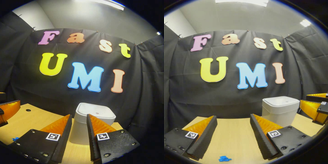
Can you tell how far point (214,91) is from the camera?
I'd estimate 30.1 in.

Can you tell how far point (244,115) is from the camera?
I'd estimate 31.6 in.

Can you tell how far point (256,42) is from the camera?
I'd estimate 37.9 in.

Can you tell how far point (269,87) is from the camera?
I'd estimate 35.5 in.

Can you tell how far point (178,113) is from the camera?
I'd estimate 24.3 in.

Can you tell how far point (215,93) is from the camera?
I'd estimate 30.0 in.

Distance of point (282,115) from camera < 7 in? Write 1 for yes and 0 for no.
0

